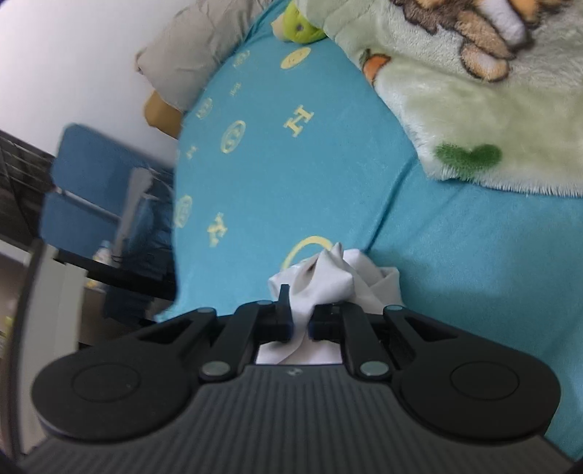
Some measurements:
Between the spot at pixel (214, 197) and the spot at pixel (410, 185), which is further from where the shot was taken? the spot at pixel (214, 197)
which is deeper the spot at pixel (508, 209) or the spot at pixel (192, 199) the spot at pixel (192, 199)
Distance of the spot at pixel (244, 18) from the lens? 71.4 cm
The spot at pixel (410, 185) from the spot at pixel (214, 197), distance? 35.1 cm
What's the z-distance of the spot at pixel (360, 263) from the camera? 16.0 cm
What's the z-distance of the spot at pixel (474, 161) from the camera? 14.2 cm
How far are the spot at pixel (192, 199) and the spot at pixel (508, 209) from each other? 54.6 cm
